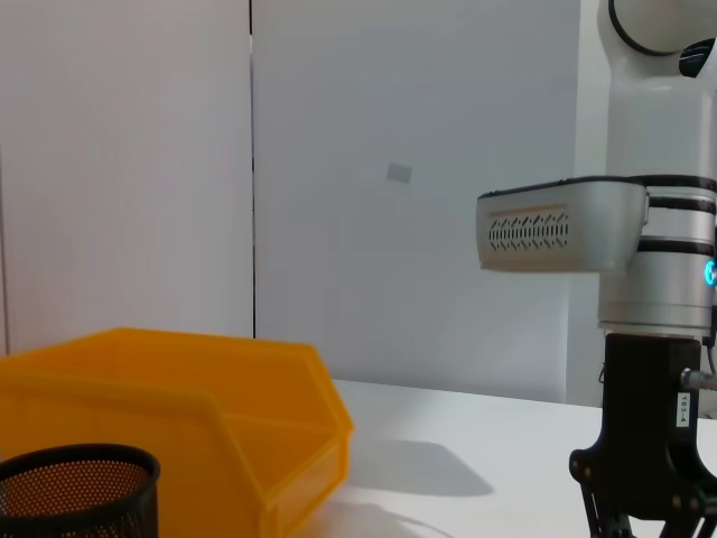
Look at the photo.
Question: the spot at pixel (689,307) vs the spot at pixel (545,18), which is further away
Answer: The spot at pixel (545,18)

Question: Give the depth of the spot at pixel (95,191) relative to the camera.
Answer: 619 millimeters

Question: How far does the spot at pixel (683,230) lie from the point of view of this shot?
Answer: 361 millimeters

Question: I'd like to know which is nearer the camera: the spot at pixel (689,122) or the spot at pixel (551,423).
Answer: The spot at pixel (689,122)

